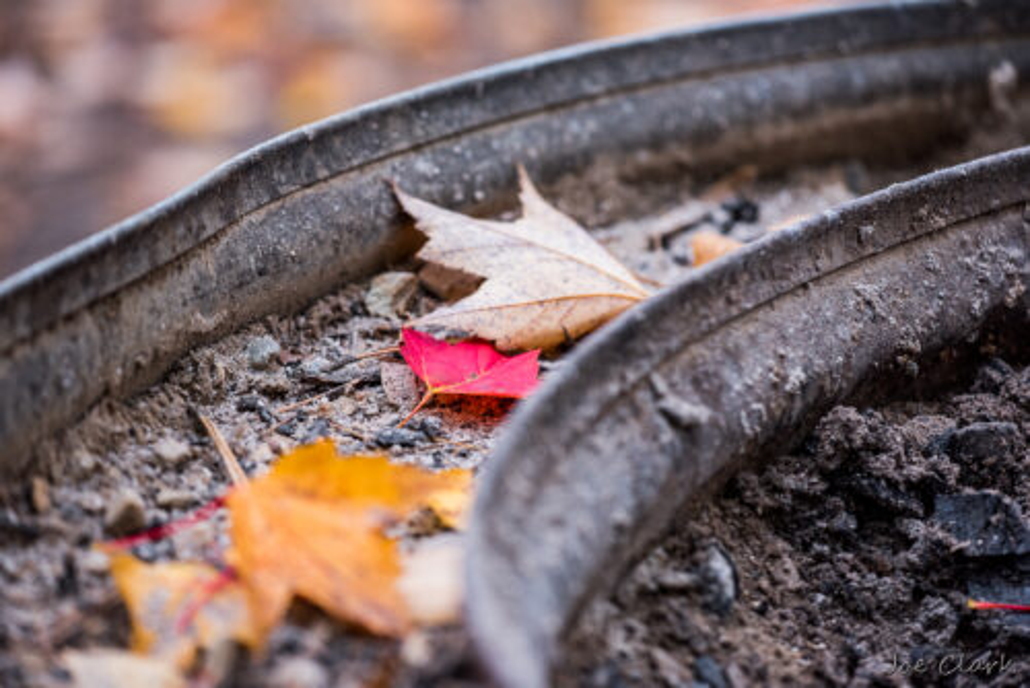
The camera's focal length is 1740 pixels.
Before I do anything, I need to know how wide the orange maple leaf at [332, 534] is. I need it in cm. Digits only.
5.7
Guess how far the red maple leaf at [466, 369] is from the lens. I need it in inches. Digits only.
19.7
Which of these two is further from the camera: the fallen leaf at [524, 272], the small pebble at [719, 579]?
fallen leaf
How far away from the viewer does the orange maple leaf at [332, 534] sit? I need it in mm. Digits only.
398
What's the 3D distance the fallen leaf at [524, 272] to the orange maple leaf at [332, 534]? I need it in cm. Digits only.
14.7
